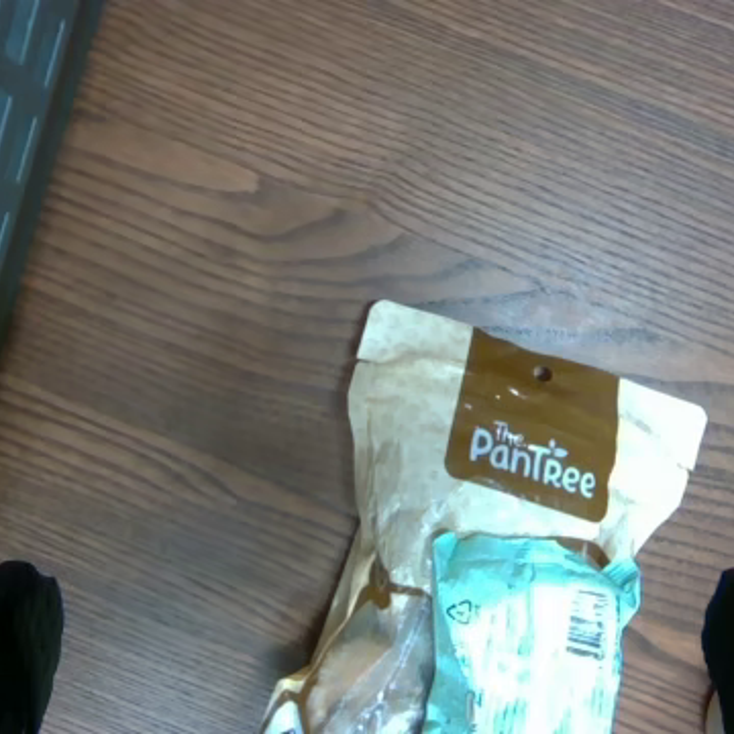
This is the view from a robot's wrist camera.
Prompt: What two moves in the plane at right angles to the fingers would put the TCP in line with the barcode seen at (586, 633), in inches? Leave out the unit. Positive means right and up.
Response: 3.1, -4.6

Prompt: Should the jaws be shifted right to match up with the brown snack bag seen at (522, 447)?
Response: yes

Prompt: Tell me the distance from the viewpoint to the brown snack bag. (Unit: inches) Leave out the unit.
Response: 10.2

